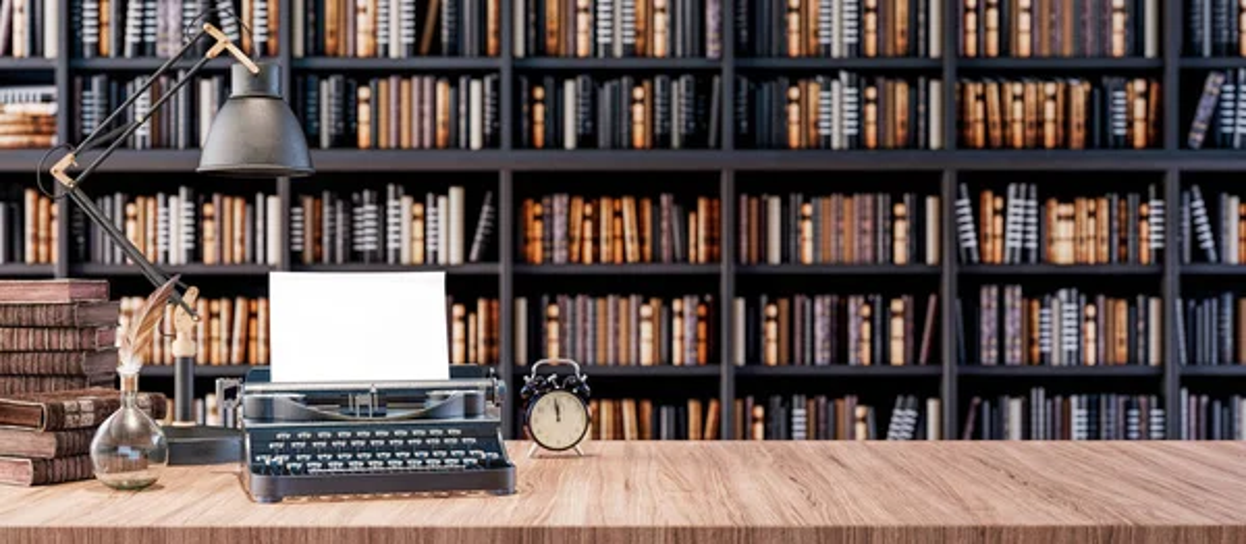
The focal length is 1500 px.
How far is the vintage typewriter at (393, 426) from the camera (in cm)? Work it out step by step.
Edges: (240, 438), (502, 431)
Real size ~ 35.1 cm
Size in pixels = sqrt((502 - 240)**2 + (438 - 431)**2) = 262 px
Distance from the camera = focal length * real size / size in pixels = 1500 * 35.1 / 262 = 201.0 cm
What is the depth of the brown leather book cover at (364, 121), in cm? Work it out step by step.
Edges: (364, 85), (364, 149)
Real size ~ 20.1 cm
Size in pixels = 149 - 85 = 64 px
Distance from the camera = focal length * real size / size in pixels = 1500 * 20.1 / 64 = 471.1 cm
